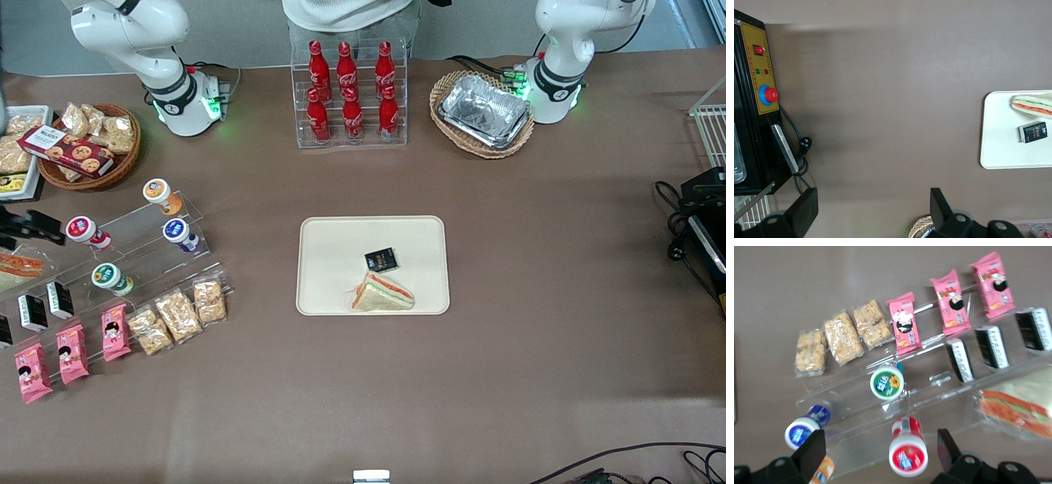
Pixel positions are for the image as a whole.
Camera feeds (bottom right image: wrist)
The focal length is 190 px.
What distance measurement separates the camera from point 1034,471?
20.33 inches

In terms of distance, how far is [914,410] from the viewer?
49.2 centimetres

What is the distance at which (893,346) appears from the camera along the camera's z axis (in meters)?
0.452

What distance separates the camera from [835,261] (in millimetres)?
443

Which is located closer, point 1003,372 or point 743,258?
point 1003,372

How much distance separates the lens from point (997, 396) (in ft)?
0.979

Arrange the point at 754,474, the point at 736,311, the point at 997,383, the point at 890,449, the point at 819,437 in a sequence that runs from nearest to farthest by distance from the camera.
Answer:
the point at 754,474 → the point at 819,437 → the point at 890,449 → the point at 997,383 → the point at 736,311

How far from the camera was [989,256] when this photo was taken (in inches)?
15.25

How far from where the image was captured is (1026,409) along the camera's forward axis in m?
0.255

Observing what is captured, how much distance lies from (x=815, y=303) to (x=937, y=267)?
299mm

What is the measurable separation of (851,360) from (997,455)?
1.522 feet

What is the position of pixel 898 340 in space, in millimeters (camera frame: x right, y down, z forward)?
(7, -53, 407)

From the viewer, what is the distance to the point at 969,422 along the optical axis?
497mm

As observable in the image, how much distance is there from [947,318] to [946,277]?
8.5 centimetres

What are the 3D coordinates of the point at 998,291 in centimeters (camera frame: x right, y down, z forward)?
(20.9, -15.1, 38.5)

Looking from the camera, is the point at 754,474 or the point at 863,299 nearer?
the point at 754,474

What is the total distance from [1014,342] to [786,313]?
55.6 cm
